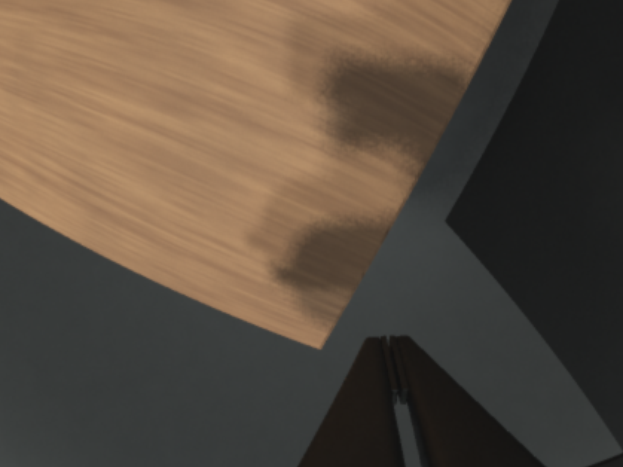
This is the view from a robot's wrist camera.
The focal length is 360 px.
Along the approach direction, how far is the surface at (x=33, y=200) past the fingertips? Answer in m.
About 0.062 m.
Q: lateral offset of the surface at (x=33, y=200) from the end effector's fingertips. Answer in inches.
Left 7.0 in.
